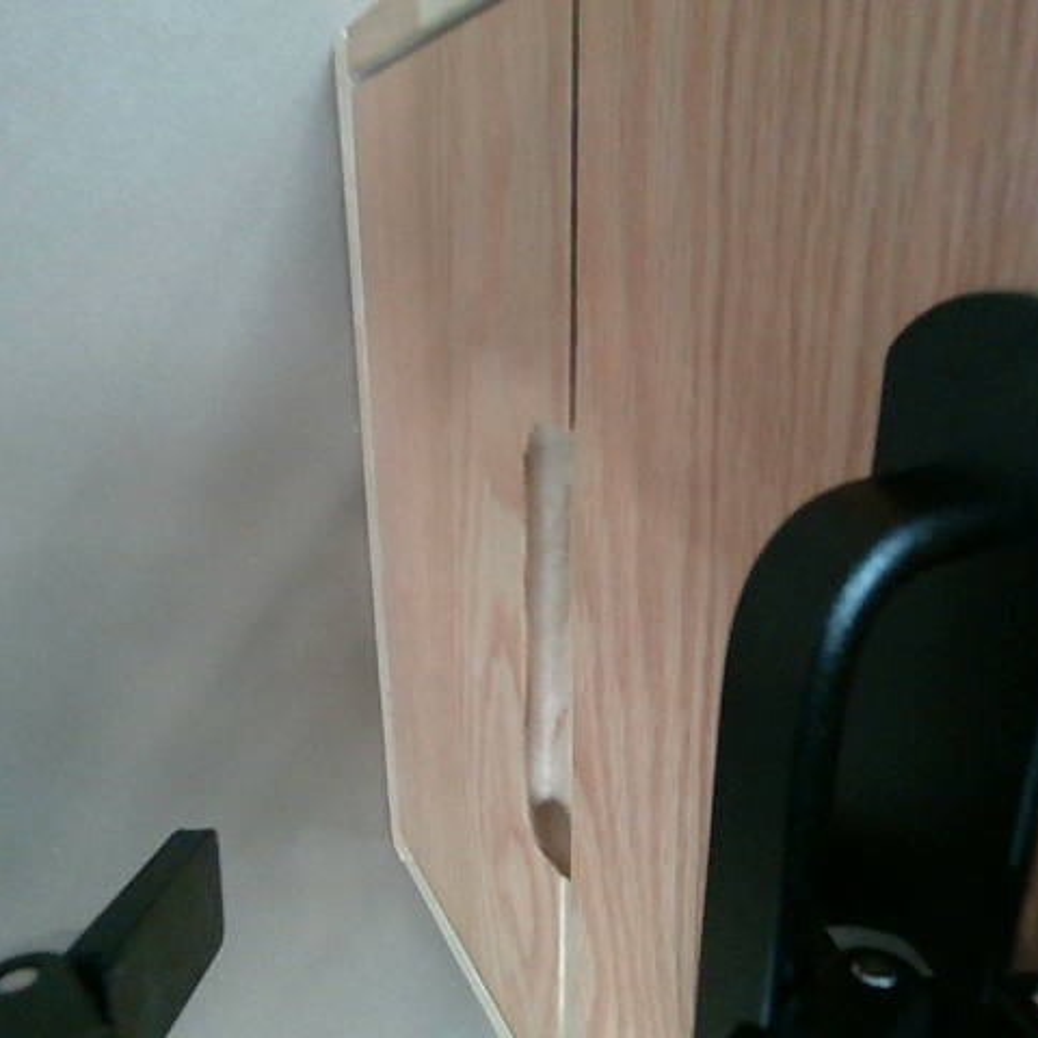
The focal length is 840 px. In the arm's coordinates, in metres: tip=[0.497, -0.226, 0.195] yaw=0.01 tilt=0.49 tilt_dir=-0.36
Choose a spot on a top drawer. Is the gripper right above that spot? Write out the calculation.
Top drawer: at (734, 258)
Where the gripper would land: (266, 525)
Error right in the picture ~ 0.047 m
Error up in the picture ~ 0.100 m
Picture right, in the arm's axes = (cos(yaw), sin(yaw)) = (cos(0.01), sin(0.01)) = (1.000, 0.010)
Picture up, in the arm's axes = (-sin(yaw), cos(yaw)) = (-0.010, 1.000)
Move = error right * picture right + error up * picture up = 0.047 * (1.000, 0.010) + 0.100 * (-0.010, 1.000) = (0.046, 0.100) m
New position = tip + move = (0.497, -0.226) + (0.046, 0.100) = (0.543, -0.126) m
Length of the move = sqrt(0.046**2 + 0.100**2) = 0.110 m
Lined up (within 0.02 m)? 0.110 >= 0.02, so no
